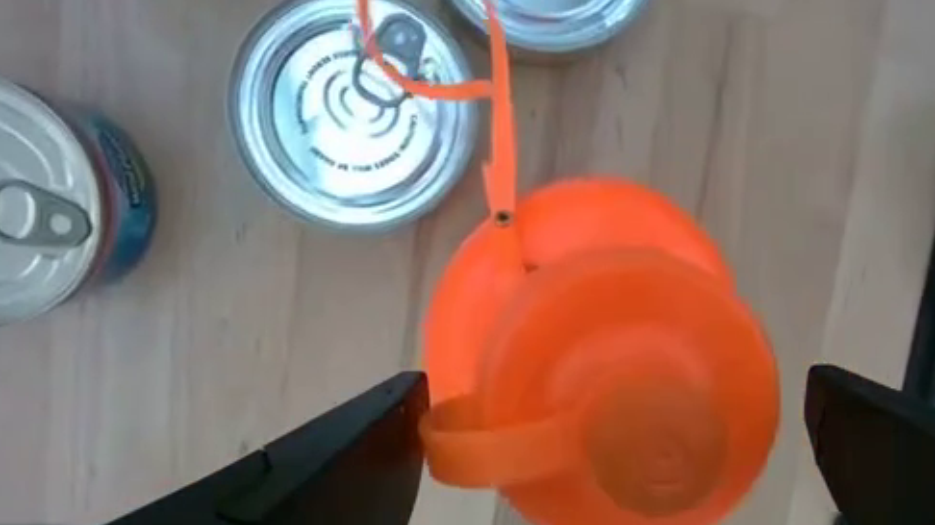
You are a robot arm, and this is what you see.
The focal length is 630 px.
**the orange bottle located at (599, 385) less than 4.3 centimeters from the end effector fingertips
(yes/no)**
Yes

